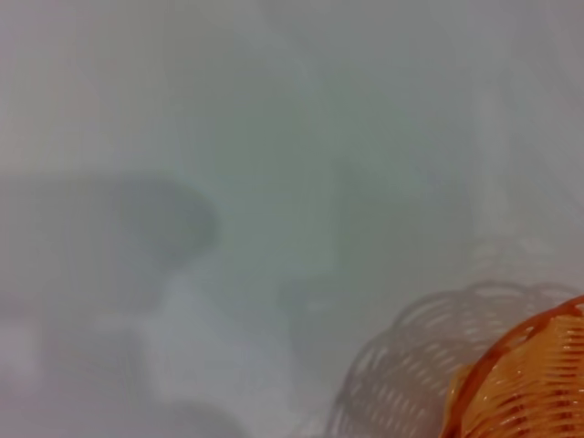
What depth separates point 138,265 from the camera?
0.686 ft

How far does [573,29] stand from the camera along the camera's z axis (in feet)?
0.91

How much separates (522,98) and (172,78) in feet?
0.53

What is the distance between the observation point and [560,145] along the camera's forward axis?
0.865 feet

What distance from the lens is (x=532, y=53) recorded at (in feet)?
0.89

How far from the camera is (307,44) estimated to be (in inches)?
9.63

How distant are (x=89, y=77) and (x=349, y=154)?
0.360ft

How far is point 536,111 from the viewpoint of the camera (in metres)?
0.26

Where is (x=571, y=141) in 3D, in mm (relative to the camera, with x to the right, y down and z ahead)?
(135, -37, 265)

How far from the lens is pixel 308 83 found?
0.790 ft

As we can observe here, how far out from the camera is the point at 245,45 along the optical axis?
0.24m

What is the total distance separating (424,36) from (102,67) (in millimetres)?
143

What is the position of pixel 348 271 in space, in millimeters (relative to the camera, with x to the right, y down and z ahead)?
(25, 21, 227)

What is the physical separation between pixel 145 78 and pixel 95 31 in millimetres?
27

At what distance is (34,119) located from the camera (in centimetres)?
21.4

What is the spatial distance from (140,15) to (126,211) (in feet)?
0.28

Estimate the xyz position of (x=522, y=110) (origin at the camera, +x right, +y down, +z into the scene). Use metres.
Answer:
(0.110, -0.052, 0.262)

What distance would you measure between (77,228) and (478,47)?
7.72 inches
